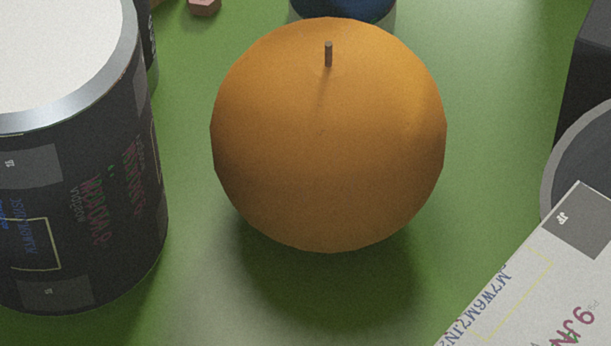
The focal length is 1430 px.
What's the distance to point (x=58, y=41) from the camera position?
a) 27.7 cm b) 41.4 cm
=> b
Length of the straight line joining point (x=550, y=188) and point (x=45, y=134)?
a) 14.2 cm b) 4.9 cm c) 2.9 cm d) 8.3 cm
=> a
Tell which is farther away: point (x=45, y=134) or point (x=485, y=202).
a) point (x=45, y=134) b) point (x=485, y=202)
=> b
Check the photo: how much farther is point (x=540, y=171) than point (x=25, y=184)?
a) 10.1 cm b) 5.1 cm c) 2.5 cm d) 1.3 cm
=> a
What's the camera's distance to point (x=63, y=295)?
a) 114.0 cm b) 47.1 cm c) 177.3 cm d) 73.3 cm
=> b
